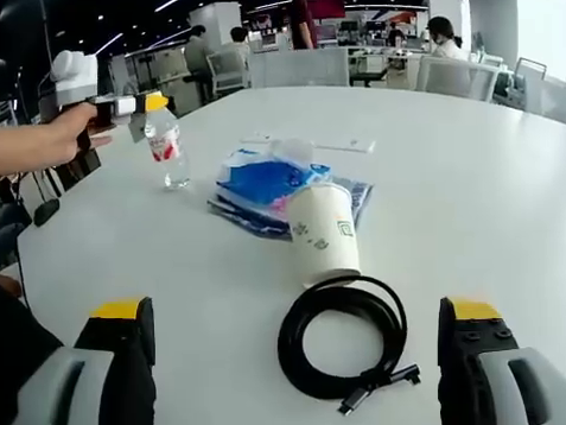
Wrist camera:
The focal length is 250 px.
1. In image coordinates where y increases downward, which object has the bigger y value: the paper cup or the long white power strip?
the paper cup
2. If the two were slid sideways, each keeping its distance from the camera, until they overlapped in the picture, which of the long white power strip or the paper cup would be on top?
the paper cup
